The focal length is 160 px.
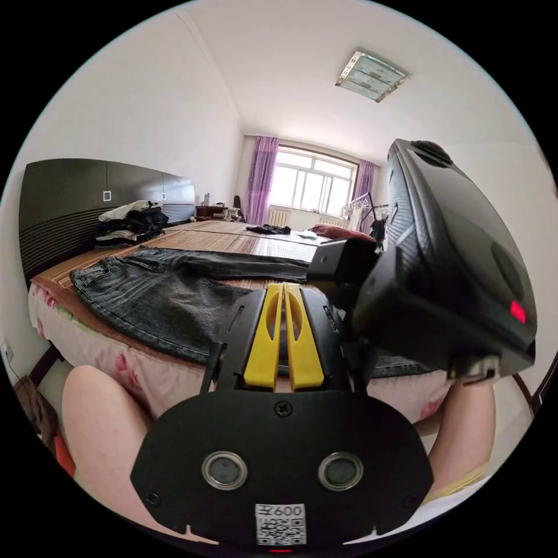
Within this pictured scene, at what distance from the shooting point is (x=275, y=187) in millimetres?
4248

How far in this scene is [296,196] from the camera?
4371mm

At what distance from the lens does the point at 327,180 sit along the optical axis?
413.9cm

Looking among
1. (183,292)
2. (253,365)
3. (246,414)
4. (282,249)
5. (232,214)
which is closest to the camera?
(246,414)

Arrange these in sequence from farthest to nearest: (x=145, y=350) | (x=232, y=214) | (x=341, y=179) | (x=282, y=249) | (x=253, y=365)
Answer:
(x=341, y=179)
(x=232, y=214)
(x=282, y=249)
(x=145, y=350)
(x=253, y=365)

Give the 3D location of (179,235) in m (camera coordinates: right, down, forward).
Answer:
(-0.826, -0.399, 1.154)

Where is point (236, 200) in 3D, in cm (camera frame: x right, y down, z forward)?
(-125.7, -235.5, 420.3)

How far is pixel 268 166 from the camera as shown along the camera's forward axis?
149.58 inches

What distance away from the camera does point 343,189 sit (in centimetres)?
420.8

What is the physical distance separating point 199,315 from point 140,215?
1.00 meters

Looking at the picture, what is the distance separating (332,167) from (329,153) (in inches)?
16.22

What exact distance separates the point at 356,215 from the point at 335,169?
1.79m

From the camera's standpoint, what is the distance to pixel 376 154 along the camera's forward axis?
10.383 feet

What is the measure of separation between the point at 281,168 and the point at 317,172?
1.05 meters

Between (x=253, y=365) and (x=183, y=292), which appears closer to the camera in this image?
(x=253, y=365)

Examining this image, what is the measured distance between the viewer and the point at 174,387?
0.22 meters

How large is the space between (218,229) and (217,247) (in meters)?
0.72

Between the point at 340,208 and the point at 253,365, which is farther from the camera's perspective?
the point at 340,208

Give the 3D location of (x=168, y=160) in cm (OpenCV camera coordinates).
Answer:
(-144.6, -158.3, 143.0)

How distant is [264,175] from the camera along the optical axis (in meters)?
3.91

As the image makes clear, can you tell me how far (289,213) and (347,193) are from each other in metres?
1.88

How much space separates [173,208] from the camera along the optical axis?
1801 millimetres

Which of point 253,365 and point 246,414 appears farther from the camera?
point 253,365
